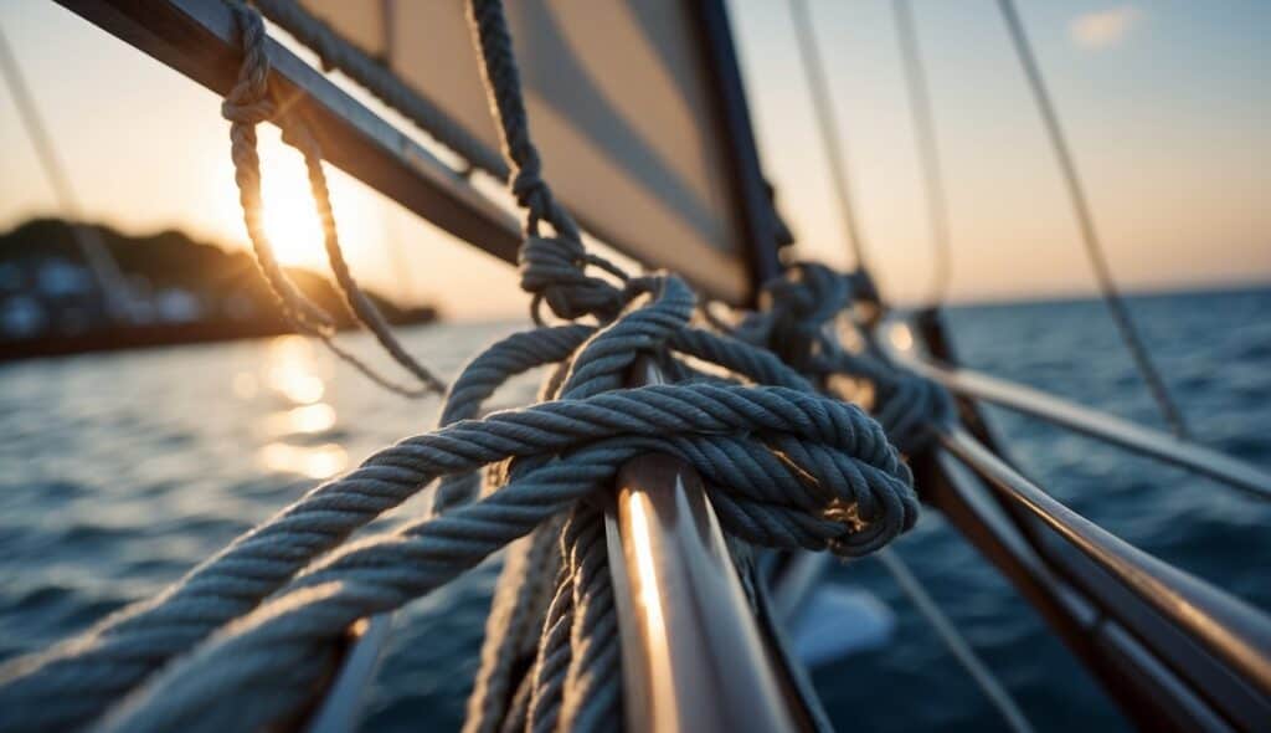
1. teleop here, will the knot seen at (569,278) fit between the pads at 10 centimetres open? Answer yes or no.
yes
